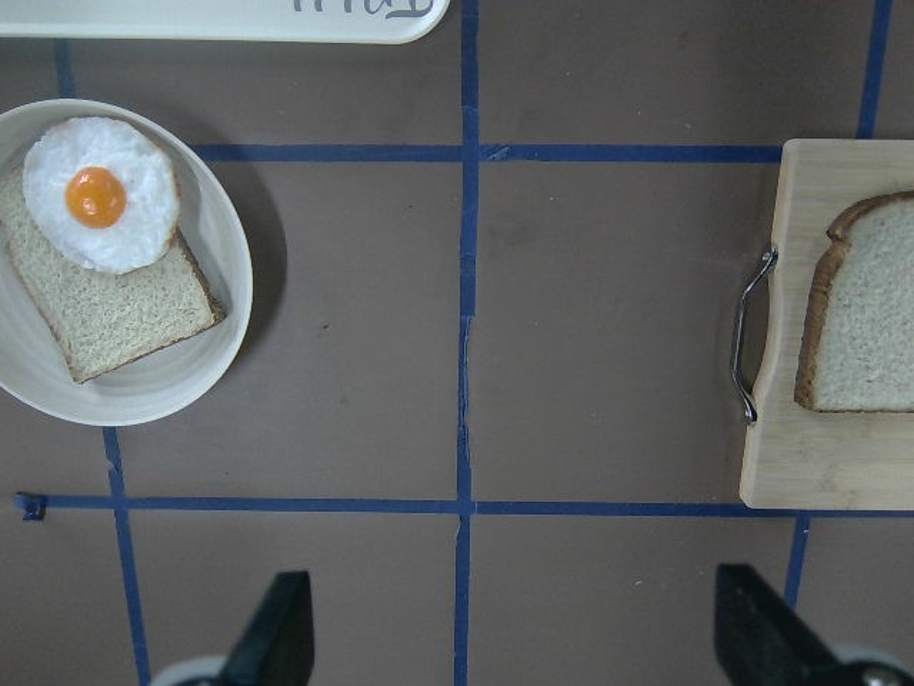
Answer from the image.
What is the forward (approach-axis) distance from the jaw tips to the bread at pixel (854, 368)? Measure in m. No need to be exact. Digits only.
0.25
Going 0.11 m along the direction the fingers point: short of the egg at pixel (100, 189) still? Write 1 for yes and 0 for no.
1
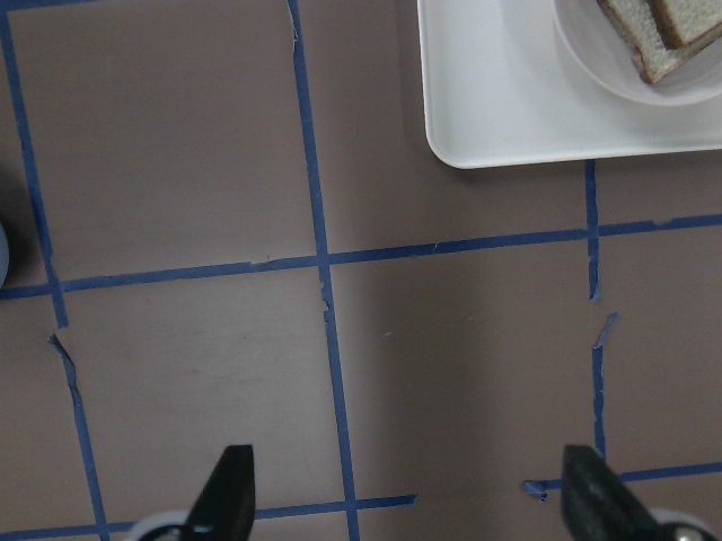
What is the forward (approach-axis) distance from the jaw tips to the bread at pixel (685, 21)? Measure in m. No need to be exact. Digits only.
0.27
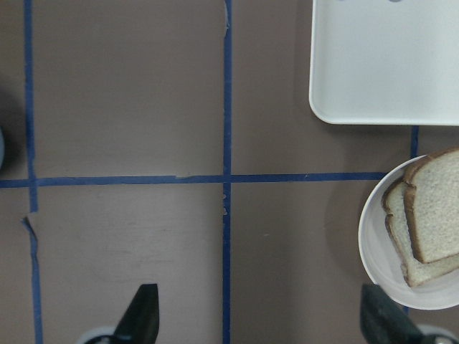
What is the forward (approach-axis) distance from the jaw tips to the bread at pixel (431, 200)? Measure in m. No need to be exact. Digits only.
0.24
